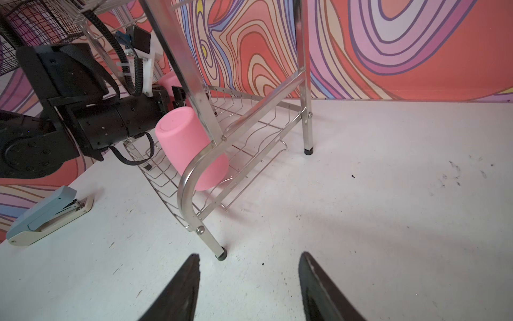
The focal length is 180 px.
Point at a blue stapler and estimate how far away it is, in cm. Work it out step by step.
Position in the image: (59, 207)
Opposite edges: (39, 201), (56, 229)
Span in pixels = √((56 - 39)² + (229 - 201)²) = 33 px
Real span ≈ 6.8 cm
Distance = focal length × real span / span in pixels = 180 × 6.8 / 33 = 37.1 cm
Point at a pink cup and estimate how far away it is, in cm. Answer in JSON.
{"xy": [180, 133], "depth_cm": 23.1}
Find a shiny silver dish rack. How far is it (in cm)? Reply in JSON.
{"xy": [246, 122], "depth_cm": 20.0}
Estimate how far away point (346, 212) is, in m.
0.255
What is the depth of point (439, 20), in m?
0.303
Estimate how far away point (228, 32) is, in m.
0.494
